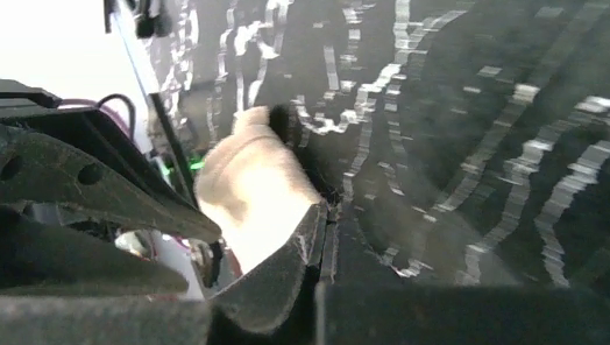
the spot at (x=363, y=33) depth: 17.5 cm
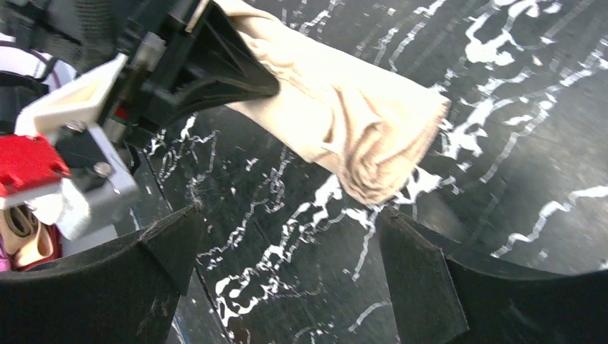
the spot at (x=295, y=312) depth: 25.8 cm
